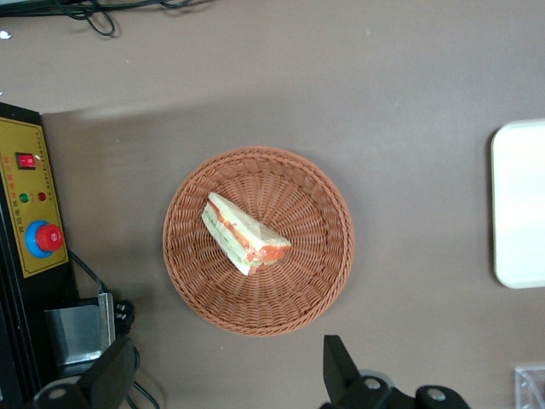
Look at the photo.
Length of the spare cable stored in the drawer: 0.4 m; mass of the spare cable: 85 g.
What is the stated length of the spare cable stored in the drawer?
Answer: 0.4 m
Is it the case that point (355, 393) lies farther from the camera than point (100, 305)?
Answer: No
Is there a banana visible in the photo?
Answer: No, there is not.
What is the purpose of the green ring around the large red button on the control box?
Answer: The ring around the large red button is blue, not green.
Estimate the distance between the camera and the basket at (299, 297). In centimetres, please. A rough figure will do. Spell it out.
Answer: Fifty-four centimetres
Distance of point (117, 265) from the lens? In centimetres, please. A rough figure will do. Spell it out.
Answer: Fifty-seven centimetres
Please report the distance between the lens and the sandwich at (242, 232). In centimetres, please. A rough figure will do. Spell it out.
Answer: Forty-five centimetres
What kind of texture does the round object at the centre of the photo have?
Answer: A woven wicker texture
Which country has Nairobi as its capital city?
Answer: Nairobi is the capital city of Kenya.
